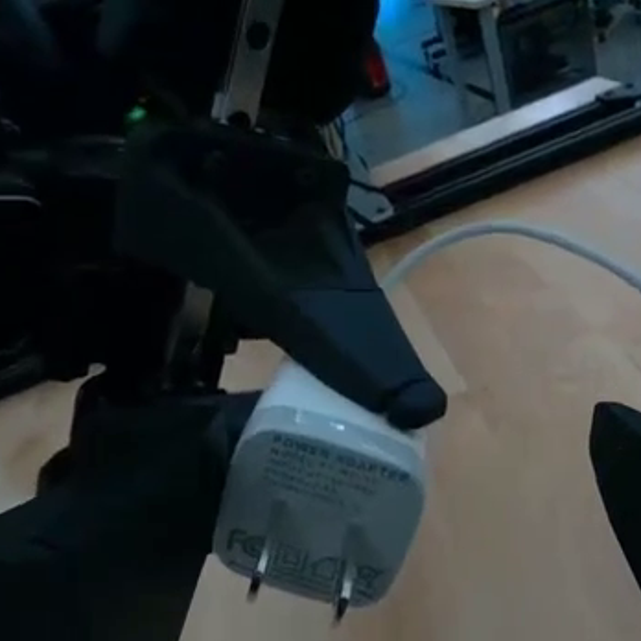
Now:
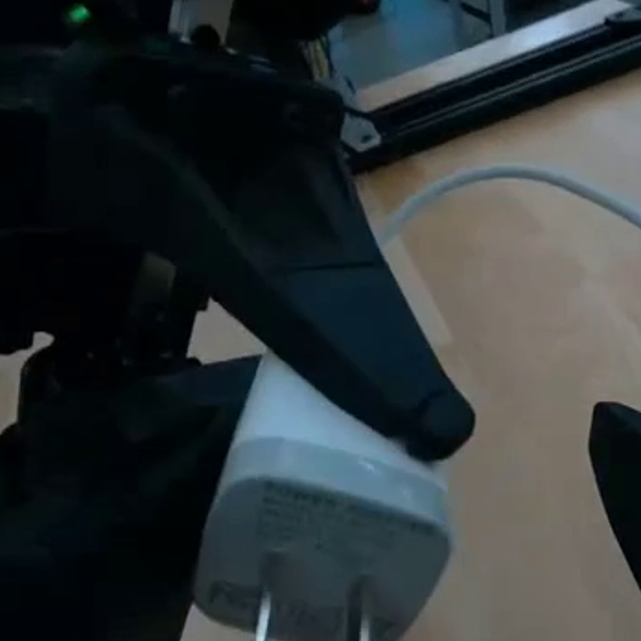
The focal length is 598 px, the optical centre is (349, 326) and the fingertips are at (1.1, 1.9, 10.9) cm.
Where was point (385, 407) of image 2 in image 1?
[372, 386]
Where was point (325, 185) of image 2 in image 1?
[330, 229]
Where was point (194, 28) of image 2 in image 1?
[230, 113]
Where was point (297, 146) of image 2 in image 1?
[309, 202]
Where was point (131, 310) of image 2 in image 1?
[171, 342]
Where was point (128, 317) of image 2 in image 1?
[168, 349]
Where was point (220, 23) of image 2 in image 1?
[251, 109]
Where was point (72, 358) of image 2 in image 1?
[120, 385]
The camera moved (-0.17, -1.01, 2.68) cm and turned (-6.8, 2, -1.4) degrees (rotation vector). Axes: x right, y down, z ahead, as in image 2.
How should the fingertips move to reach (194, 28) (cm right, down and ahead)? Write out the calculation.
Match in image 1: (230, 113)
Lens distortion: too large to triangulate
Estimated depth ≈ 11.1 cm
Right of the camera = (x - centre x) × depth / focal length = (194 - 349) × 11.1 / 598 = -2.9 cm
Down from the camera = (y - centre y) × depth / focal length = (28 - 326) × 11.1 / 598 = -5.5 cm
From the fingertips = (right, down, depth) - fingertips = (-2.9, -5.5, 11.1) - (1.1, 1.9, 10.9) = (-4.0, -7.4, 0.2) cm
If I closed now, would that point be between the fingertips? no
